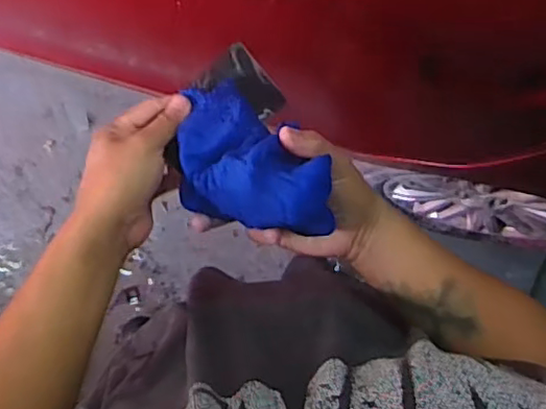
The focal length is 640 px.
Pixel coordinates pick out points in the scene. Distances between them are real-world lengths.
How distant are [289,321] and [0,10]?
0.698m

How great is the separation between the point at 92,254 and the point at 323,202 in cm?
18.3

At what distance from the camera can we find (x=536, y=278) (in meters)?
1.680

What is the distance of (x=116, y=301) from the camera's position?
1492 mm

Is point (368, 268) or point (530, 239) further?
point (530, 239)

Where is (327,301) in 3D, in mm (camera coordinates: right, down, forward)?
(45, 80, 531)

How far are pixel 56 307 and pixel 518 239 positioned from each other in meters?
1.281

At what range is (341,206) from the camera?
54.3 cm

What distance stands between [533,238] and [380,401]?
1263 millimetres

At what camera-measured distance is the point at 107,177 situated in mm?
500

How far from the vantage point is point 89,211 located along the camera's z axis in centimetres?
49.0

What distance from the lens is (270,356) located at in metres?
0.419

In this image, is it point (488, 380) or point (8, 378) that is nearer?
point (488, 380)

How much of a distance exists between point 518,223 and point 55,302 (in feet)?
3.939

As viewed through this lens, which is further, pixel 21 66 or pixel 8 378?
pixel 21 66

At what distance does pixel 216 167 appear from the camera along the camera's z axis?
500 mm

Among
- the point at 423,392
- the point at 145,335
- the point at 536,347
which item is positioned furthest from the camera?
the point at 145,335

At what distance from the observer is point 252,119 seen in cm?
53.1

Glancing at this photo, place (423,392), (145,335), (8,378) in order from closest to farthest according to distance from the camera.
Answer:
(423,392) → (8,378) → (145,335)

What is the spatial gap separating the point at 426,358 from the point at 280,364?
0.093m

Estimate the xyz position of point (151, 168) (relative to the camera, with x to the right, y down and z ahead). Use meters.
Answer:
(-0.097, -0.029, 0.514)

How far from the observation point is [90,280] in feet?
1.622

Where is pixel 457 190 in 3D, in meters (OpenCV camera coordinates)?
(0.382, -0.029, 1.329)
